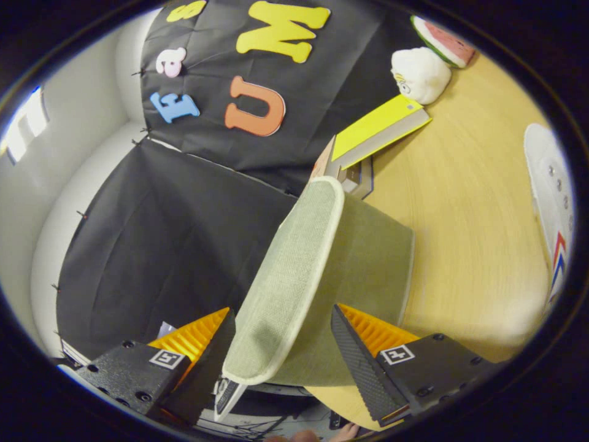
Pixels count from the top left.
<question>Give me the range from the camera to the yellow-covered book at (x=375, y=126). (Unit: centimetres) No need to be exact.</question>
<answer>39 cm</answer>
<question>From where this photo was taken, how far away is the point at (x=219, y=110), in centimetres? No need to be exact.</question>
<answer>79 cm</answer>
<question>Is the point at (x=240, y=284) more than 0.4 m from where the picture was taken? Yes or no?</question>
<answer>yes</answer>
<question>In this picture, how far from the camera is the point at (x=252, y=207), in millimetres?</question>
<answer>1070 mm</answer>
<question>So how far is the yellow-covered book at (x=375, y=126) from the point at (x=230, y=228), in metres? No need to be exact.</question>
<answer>0.89 m</answer>
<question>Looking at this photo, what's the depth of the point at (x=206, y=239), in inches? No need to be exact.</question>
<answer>39 in</answer>
